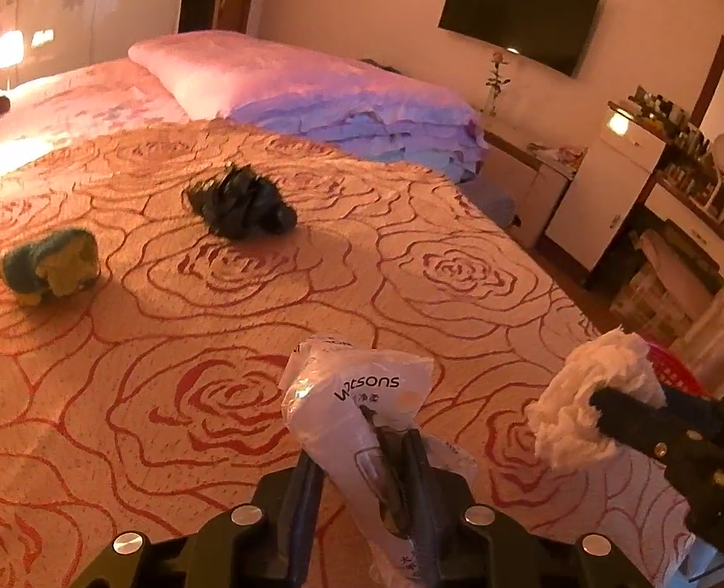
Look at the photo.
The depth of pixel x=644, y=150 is one hundred thirteen centimetres.
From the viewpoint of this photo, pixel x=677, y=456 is nine centimetres away.
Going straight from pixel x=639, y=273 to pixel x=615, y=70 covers one hundred three centimetres.
